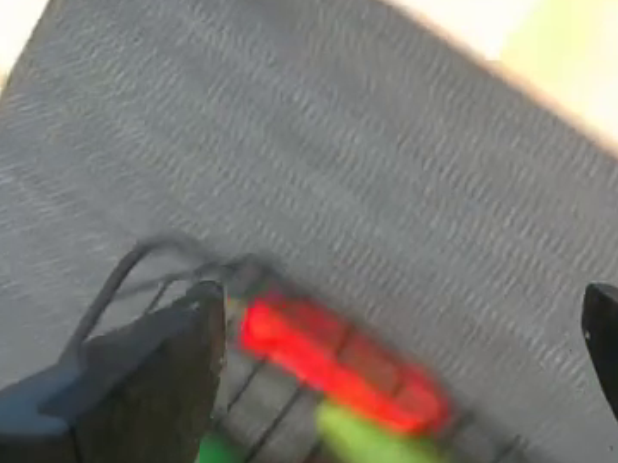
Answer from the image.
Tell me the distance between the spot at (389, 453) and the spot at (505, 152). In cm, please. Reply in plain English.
The estimated distance from the spot at (505, 152) to the spot at (389, 453) is 17.2 centimeters.
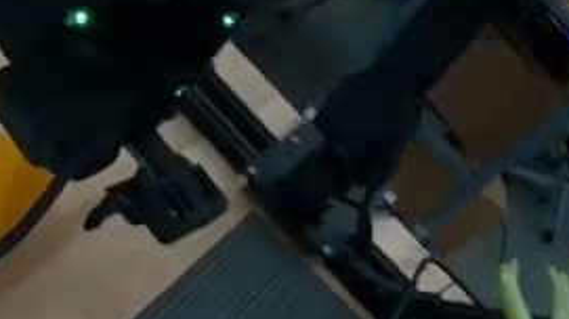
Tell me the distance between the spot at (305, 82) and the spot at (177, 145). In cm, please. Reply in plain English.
The estimated distance from the spot at (177, 145) to the spot at (305, 82) is 204.3 centimeters.
